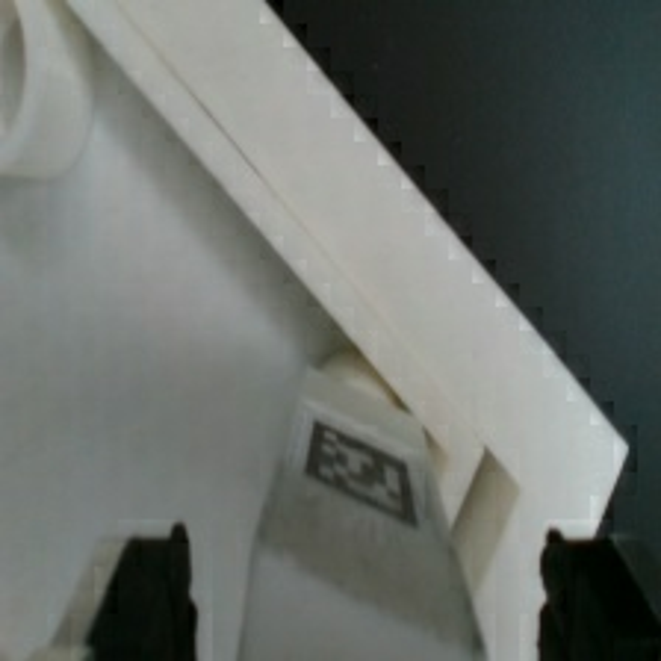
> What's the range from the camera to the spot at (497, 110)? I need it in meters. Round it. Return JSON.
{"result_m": 0.14}
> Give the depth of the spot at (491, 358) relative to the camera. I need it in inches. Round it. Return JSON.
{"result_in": 5}
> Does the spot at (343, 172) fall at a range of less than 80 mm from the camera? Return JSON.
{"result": false}
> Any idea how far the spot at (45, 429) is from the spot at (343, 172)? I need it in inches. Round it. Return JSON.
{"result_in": 4}
